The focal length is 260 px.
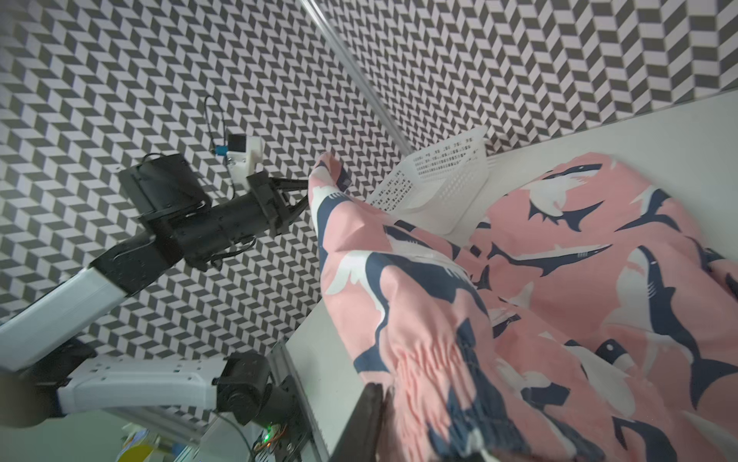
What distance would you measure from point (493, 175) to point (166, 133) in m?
0.738

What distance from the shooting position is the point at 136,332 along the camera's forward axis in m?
0.579

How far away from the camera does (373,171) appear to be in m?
0.884

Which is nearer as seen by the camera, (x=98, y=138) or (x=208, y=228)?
(x=208, y=228)

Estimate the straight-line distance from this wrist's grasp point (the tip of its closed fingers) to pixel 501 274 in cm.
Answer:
29.5

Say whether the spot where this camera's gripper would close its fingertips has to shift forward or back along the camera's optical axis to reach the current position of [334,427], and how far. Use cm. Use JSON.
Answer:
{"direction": "back", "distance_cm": 2.4}

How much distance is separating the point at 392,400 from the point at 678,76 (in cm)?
59.9

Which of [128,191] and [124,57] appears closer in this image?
[128,191]

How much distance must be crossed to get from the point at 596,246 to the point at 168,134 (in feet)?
2.640

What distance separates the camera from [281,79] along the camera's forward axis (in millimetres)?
705

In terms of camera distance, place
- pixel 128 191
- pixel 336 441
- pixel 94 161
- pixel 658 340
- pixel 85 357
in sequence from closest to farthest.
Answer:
pixel 336 441, pixel 658 340, pixel 128 191, pixel 85 357, pixel 94 161

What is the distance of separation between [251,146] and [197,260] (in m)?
0.166

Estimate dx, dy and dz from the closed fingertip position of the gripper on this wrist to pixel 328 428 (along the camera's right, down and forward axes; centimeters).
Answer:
(-7.3, 21.2, 28.4)

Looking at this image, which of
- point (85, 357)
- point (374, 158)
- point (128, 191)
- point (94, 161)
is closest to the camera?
point (128, 191)

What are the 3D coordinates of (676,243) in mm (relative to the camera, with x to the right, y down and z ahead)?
(278, 6, 237)

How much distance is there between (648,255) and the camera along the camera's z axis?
0.242 m

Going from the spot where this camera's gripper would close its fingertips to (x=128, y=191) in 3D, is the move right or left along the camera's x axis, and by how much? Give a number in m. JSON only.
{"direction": "left", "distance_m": 0.291}

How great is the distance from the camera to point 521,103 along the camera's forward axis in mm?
551

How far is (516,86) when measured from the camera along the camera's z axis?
53.4 centimetres

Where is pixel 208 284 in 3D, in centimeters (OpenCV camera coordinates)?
(-42.0, 11.3, 65.2)

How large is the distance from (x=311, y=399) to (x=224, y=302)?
0.380 meters

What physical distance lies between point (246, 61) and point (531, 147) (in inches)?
27.96

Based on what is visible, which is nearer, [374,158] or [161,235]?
[161,235]

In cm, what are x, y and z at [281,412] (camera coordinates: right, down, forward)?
(-15.8, 27.5, 43.4)

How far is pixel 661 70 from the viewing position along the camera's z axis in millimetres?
388

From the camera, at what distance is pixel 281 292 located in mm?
754

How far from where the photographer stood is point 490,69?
1.783 feet
